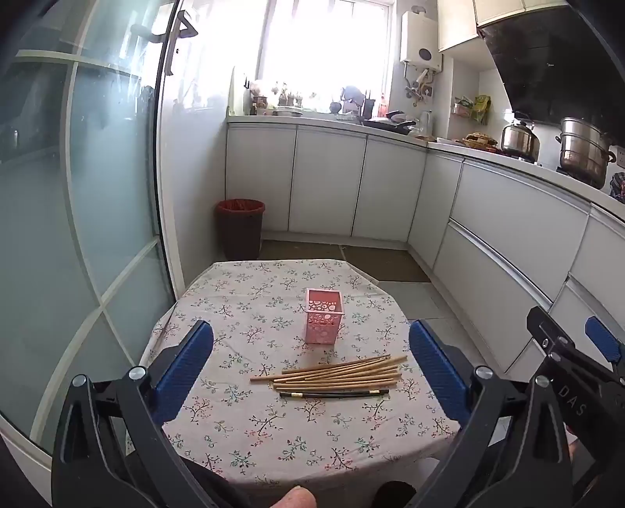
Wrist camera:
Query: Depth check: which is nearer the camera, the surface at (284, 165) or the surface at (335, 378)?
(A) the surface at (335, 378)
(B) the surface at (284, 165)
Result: A
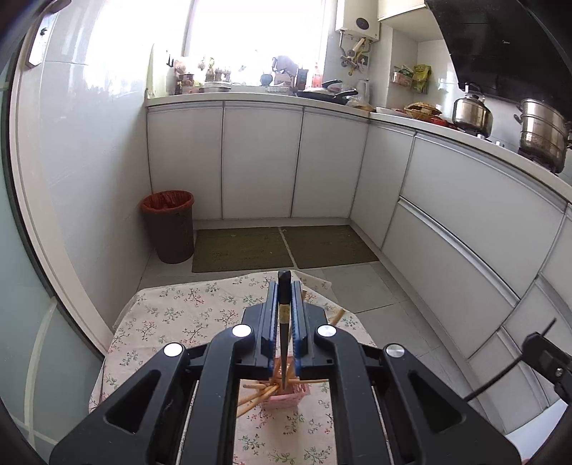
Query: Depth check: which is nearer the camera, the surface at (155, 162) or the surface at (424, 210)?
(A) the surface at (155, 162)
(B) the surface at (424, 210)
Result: B
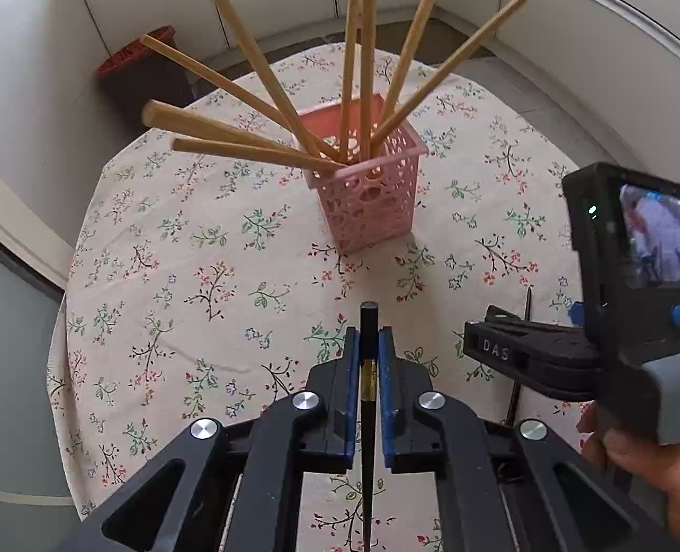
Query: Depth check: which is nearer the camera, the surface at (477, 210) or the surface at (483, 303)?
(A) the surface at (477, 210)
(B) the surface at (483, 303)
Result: B
